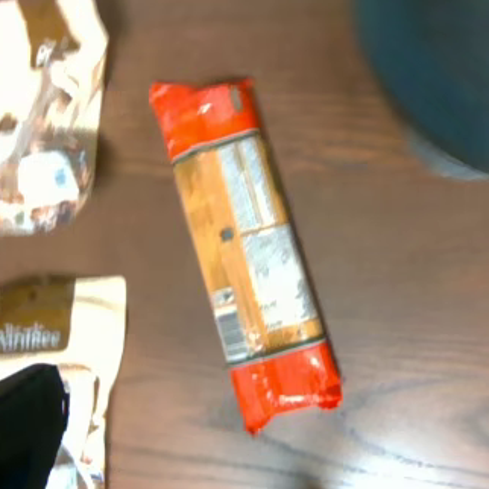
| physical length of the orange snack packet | 28.1 centimeters |
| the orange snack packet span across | 8.7 centimeters |
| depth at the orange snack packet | 40.6 centimeters |
